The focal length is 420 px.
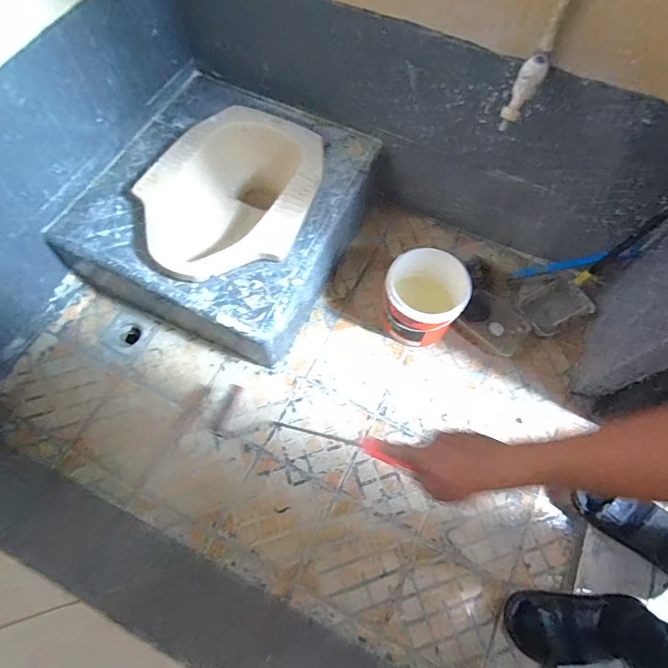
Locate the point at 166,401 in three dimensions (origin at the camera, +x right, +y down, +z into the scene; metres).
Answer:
(-0.400, 0.162, 1.002)

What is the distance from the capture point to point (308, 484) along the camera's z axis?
932 mm

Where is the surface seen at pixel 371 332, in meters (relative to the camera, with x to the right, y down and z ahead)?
(0.096, -0.005, 1.078)

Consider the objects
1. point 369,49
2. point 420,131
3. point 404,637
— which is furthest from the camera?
point 420,131

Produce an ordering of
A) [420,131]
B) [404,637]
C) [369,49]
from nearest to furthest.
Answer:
[404,637] → [369,49] → [420,131]

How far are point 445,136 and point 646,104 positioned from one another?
374 millimetres

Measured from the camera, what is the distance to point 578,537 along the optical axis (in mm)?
877

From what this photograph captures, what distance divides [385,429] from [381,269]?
17.47 inches

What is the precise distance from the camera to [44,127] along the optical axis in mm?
857

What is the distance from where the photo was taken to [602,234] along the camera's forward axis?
979 millimetres

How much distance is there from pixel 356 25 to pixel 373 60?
0.07 metres

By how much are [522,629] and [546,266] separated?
816 millimetres

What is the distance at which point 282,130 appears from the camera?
1.01m

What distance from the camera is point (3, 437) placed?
93.4cm

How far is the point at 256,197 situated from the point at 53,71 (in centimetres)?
47.3

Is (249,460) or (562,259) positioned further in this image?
(562,259)

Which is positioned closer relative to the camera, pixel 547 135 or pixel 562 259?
pixel 547 135

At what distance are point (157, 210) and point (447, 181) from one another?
0.70m

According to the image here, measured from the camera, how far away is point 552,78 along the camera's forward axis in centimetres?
76.7

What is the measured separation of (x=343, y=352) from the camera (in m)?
1.06

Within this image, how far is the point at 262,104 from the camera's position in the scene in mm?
1118

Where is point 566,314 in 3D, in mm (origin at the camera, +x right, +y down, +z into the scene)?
(587, -49, 1058)
